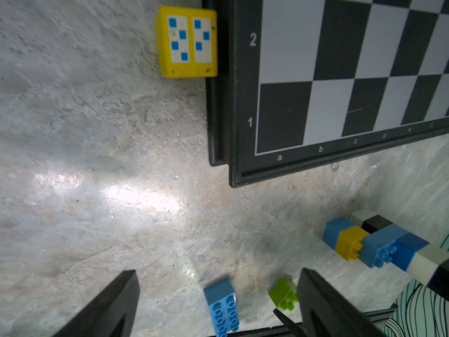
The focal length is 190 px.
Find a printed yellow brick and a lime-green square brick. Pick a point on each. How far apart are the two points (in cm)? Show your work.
Printed yellow brick: pixel (350, 236), depth: about 24.4 cm
Lime-green square brick: pixel (283, 294), depth: about 25.8 cm
Gap in the image plane: about 11.3 cm
Depth gap = 25.8 - 24.4 = 1.4 cm
Total distance = sqrt(gap in the image plane^2 + depth gap^2) = sqrt(11.3^2 + 1.4^2) = 11.4 cm
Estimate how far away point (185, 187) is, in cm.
15.8
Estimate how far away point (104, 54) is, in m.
0.11
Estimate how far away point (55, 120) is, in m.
0.11
